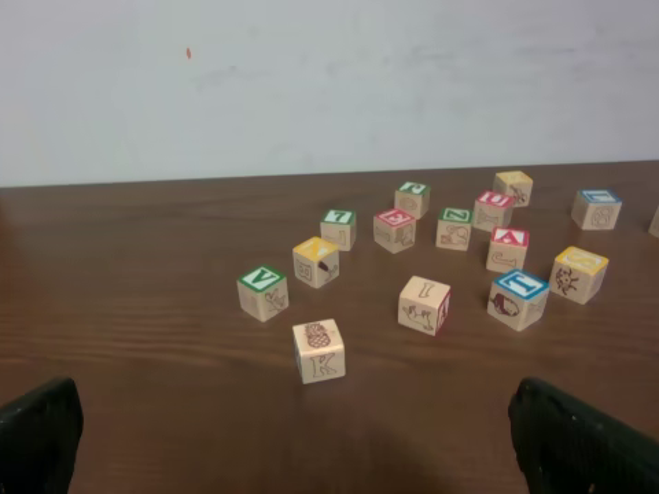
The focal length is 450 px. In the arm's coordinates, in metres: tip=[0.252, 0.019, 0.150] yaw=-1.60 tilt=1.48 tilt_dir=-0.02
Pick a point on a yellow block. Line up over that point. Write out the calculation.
Yellow block: at (577, 258)
Where the gripper would land: below the picture
Gap right in the picture ≈ 0.219 m
Gap up in the picture ≈ 0.233 m
Picture right, in the arm's axes = (cos(yaw), sin(yaw)) = (cos(-1.60), sin(-1.60)) = (-0.029, -1.000)
Picture up, in the arm's axes = (-sin(yaw), cos(yaw)) = (1.000, -0.029)
Move = gap right × picture right + gap up × picture up = 0.219 × (-0.029, -1.000) + 0.233 × (1.000, -0.029) = (0.227, -0.226) m
Target = tip + move = (0.252, 0.019) + (0.227, -0.226) = (0.479, -0.207) m
Length of the move = √(0.227² + (-0.226)²) = 0.320 m
Lined up before moving (within 0.02 m)? 0.320 ≥ 0.02, so no
